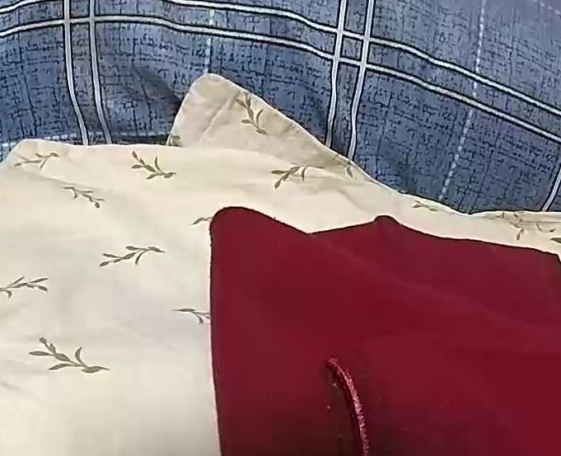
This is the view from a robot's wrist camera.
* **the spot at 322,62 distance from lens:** 26.4 cm
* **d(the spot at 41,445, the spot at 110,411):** 2.1 cm
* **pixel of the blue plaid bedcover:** 312,20
